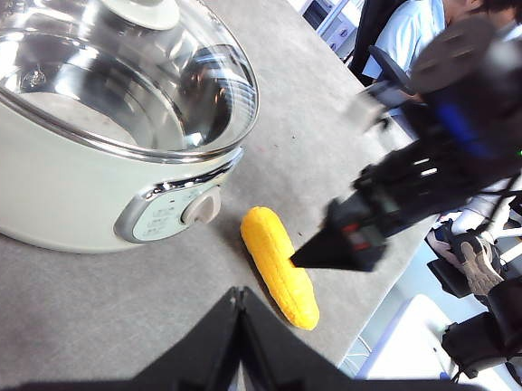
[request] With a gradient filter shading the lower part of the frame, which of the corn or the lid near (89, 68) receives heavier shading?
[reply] the corn
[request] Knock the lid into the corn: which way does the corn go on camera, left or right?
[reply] right
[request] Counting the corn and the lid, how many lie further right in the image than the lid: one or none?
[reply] one
